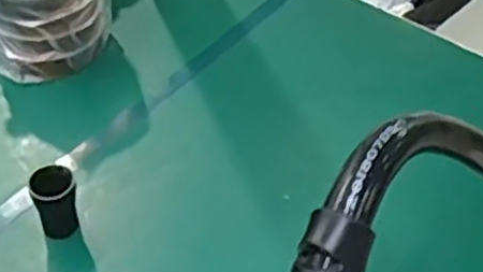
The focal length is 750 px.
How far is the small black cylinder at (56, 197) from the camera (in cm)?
54.3
